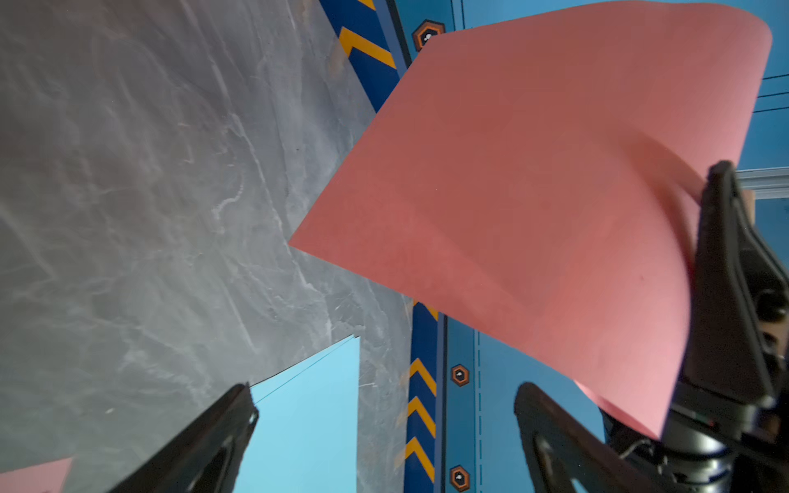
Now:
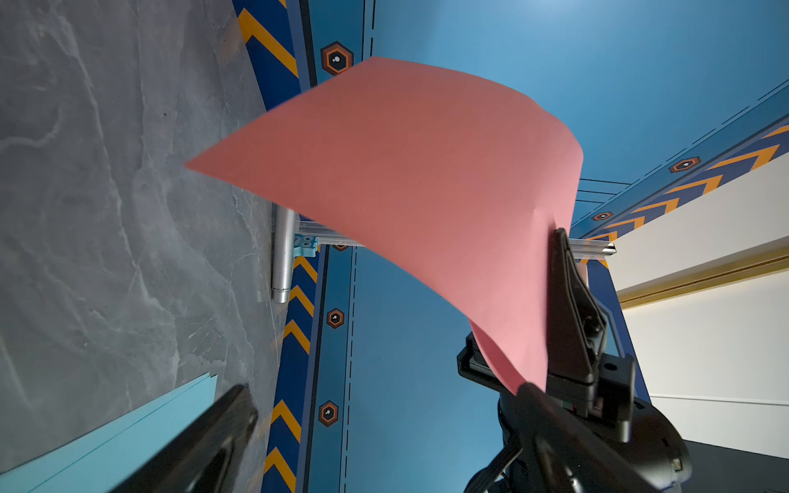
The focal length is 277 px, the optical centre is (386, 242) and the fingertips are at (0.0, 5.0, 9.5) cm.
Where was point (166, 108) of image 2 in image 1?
[297, 144]
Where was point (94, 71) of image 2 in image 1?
[254, 139]
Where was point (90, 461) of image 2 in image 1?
[289, 387]
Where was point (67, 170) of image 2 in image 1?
[251, 210]
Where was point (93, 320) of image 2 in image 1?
[277, 301]
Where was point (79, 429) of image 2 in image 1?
[281, 366]
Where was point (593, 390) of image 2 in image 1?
[753, 408]
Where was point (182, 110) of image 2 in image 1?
[308, 141]
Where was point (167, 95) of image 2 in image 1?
[297, 134]
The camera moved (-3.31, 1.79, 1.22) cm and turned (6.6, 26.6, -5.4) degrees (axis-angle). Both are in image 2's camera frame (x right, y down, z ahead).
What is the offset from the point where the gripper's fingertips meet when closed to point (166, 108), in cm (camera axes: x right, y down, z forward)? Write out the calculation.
Same point in image 1: (297, 144)
Lens distortion: small
Corrected for the turn = (297, 144) rotated by (-6.6, -26.6, 5.4) degrees = (136, 138)
Parallax in x = 136 − 166 = -30 px
Pixels from centre = 136 − 386 = -250 px
Depth = (focal length × move right − pixels from centre × move ahead) / parallax = (277 × (-3.31) − (-250) × 1.22) / (-30) = (-916.87 − (-305)) / (-30) = -611.87 / (-30) = 20.4 cm
Right of the camera ≈ -16.2 cm
Down from the camera ≈ -9.3 cm
From the fingertips = (right, down, depth) − fingertips = (-16.2, -9.3, 20.4) − (0.0, 5.0, 9.5) = (-16.2, -14.3, 10.9) cm
Would the fingertips close on that exact spot? no
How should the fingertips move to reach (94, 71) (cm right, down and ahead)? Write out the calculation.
Same point in image 1: (254, 139)
Lens distortion: small
Corrected for the turn = (254, 139) rotated by (-6.6, -26.6, 5.4) degrees = (62, 115)
Parallax in y = 115 − 71 = 44 px
Pixels from centre = 115 − 242 = -127 px
Depth = (focal length × move down − pixels from centre × move ahead) / parallax = (277 × 1.79 − (-127) × 1.22) / 44 = (495.83 − (-154.94)) / 44 = 650.77 / 44 = 14.8 cm
Right of the camera ≈ -15.6 cm
Down from the camera ≈ -8.6 cm
From the fingertips = (right, down, depth) − fingertips = (-15.6, -8.6, 14.8) − (0.0, 5.0, 9.5) = (-15.6, -13.6, 5.3) cm
Would the fingertips close on that exact spot? no
